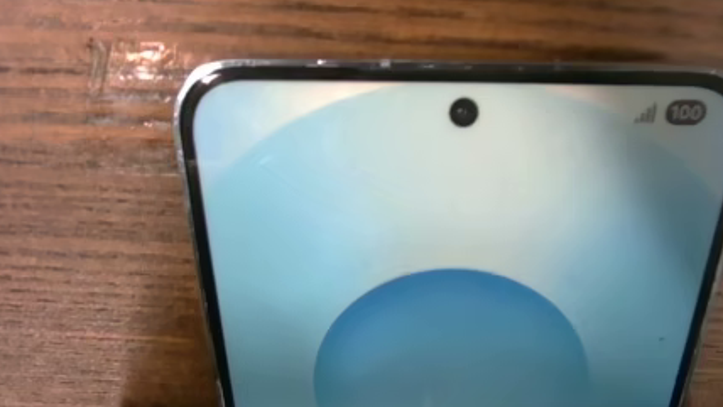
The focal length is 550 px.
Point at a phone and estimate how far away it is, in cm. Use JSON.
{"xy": [462, 215], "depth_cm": 7.1}
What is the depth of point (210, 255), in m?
0.074
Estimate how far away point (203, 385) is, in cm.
9.2
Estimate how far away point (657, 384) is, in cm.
8.2
